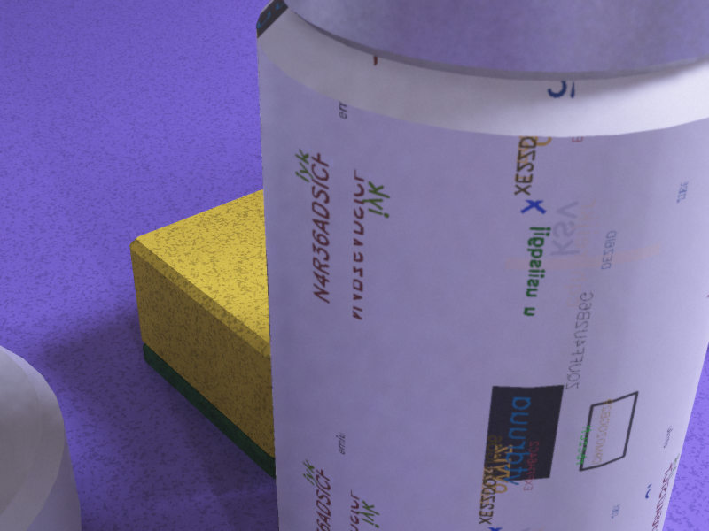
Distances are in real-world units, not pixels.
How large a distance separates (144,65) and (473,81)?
1.204 ft

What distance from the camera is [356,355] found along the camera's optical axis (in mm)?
151

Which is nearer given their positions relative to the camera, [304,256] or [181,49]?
[304,256]

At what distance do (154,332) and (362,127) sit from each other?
0.519ft

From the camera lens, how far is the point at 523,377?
144 millimetres

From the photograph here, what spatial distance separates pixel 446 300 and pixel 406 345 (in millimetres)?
11

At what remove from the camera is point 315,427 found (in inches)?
6.57

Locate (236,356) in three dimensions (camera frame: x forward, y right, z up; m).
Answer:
(0.242, -0.028, -0.021)

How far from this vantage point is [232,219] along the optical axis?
10.89 inches

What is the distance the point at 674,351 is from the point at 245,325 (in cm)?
11.1

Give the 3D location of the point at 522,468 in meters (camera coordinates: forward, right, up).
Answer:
(0.153, 0.025, -0.030)

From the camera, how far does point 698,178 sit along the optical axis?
134 mm

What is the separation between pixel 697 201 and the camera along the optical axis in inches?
5.36

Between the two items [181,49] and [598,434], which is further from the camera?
[181,49]

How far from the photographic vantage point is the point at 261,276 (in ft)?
0.832

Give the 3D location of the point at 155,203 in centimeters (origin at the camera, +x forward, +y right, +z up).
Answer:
(36.4, -7.0, 2.2)

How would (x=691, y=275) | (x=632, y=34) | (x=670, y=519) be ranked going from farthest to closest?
1. (x=670, y=519)
2. (x=691, y=275)
3. (x=632, y=34)

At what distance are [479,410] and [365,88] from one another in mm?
49

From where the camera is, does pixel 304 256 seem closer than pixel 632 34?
No

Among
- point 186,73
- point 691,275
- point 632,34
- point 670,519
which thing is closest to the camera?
point 632,34

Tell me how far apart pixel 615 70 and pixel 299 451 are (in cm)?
8.6

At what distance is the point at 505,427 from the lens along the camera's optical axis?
5.85 inches

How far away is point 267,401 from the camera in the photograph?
238 millimetres
